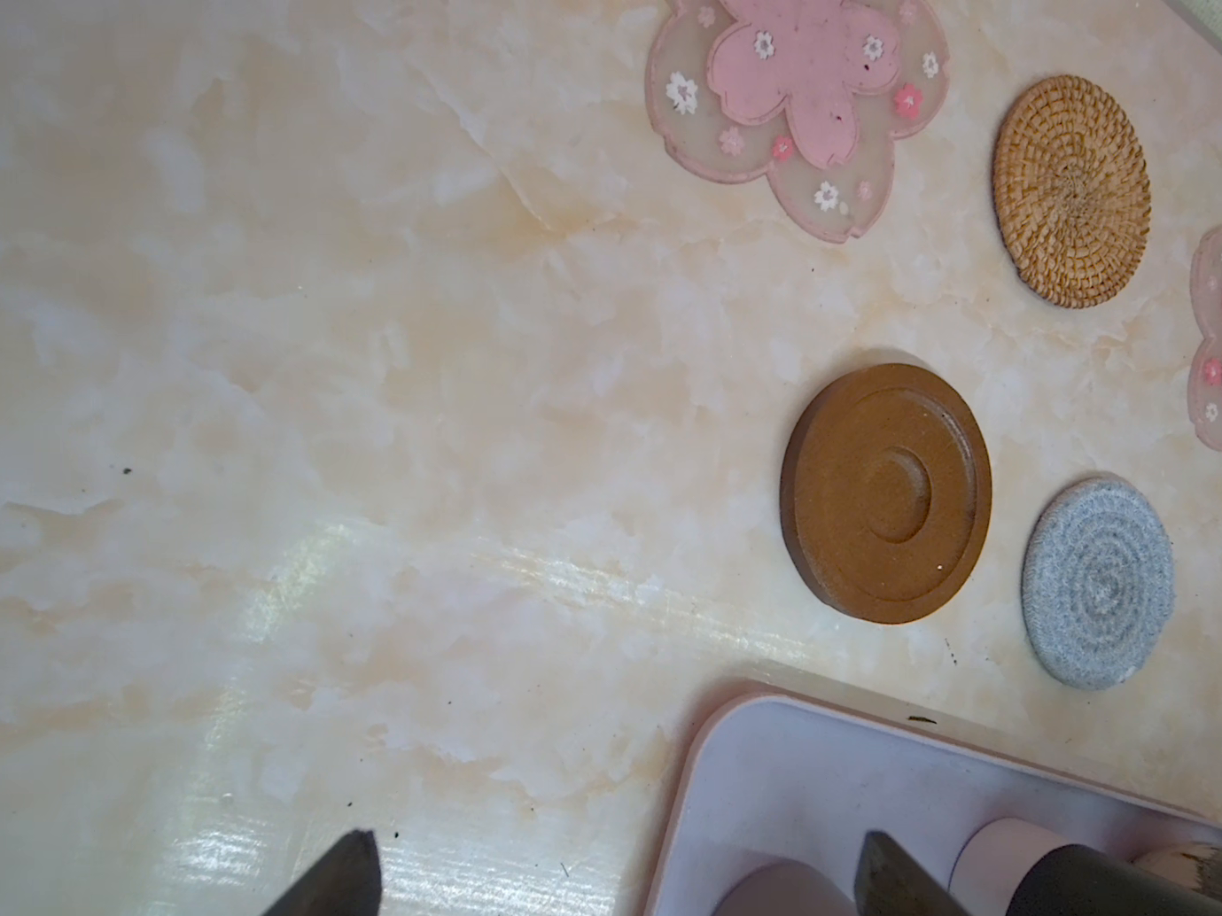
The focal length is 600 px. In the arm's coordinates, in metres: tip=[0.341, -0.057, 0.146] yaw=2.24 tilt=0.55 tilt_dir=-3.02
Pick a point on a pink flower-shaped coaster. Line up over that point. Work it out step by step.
Pink flower-shaped coaster: pixel (791, 90)
Spot straight below the gripper: (501, 664)
Gap right in the image ~ 0.124 m
Gap up in the image ~ 0.223 m
Image right, in the arm's axes = (cos(yaw), sin(yaw)) = (cos(2.24), sin(2.24)) = (-0.620, 0.784)
Image up, in the arm's axes = (-sin(yaw), cos(yaw)) = (-0.784, -0.620)
Move = gap right * image right + gap up * image up = 0.124 * (-0.620, 0.784) + 0.223 * (-0.784, -0.620) = (-0.252, -0.041) m
New position = tip + move = (0.341, -0.057) + (-0.252, -0.041) = (0.089, -0.098) m
Length of the move = sqrt((-0.252)**2 + (-0.041)**2) = 0.255 m
Lined up to begin with (within 0.02 m)? 0.255 >= 0.02, so no
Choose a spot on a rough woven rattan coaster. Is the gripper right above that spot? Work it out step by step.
Rough woven rattan coaster: pixel (1069, 152)
Spot straight below the gripper: (501, 664)
Gap right in the image ~ 0.286 m
Gap up in the image ~ 0.224 m
Image right, in the arm's axes = (cos(yaw), sin(yaw)) = (cos(2.24), sin(2.24)) = (-0.620, 0.784)
Image up, in the arm's axes = (-sin(yaw), cos(yaw)) = (-0.784, -0.620)
Move = gap right * image right + gap up * image up = 0.286 * (-0.620, 0.784) + 0.224 * (-0.784, -0.620) = (-0.353, 0.085) m
New position = tip + move = (0.341, -0.057) + (-0.353, 0.085) = (-0.012, 0.028) m
Length of the move = sqrt((-0.353)**2 + 0.085**2) = 0.363 m
Lined up (within 0.02 m)? 0.363 >= 0.02, so no
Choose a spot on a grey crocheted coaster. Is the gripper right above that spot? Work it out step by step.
Grey crocheted coaster: pixel (1099, 555)
Spot straight below the gripper: (501, 664)
Gap right in the image ~ 0.312 m
Gap up in the image ~ 0.031 m
Image right, in the arm's axes = (cos(yaw), sin(yaw)) = (cos(2.24), sin(2.24)) = (-0.620, 0.784)
Image up, in the arm's axes = (-sin(yaw), cos(yaw)) = (-0.784, -0.620)
Move = gap right * image right + gap up * image up = 0.312 * (-0.620, 0.784) + 0.031 * (-0.784, -0.620) = (-0.218, 0.225) m
New position = tip + move = (0.341, -0.057) + (-0.218, 0.225) = (0.123, 0.168) m
Length of the move = sqrt((-0.218)**2 + 0.225**2) = 0.313 m
Lined up (within 0.02 m)? 0.313 >= 0.02, so no
